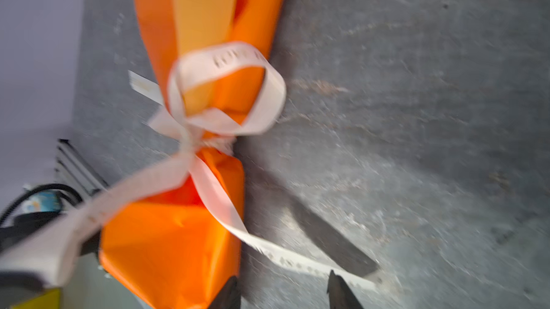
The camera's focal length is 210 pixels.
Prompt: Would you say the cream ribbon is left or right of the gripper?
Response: left

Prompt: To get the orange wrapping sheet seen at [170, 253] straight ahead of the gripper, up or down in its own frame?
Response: down

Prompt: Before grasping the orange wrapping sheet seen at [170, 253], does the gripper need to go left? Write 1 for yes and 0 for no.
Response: 1

